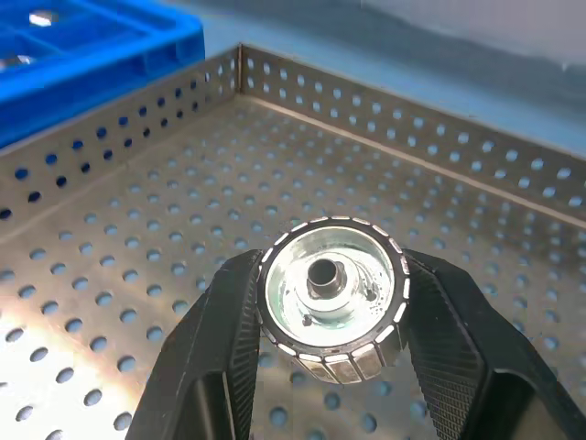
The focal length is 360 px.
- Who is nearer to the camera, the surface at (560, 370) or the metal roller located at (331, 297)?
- The nearer one is the metal roller located at (331, 297).
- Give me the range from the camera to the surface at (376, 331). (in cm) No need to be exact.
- Roughly 8 centimeters.
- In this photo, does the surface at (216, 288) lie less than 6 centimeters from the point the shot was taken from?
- No.
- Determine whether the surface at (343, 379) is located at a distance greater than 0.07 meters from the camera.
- Yes.
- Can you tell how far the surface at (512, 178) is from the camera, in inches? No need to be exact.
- Its depth is about 9 inches.
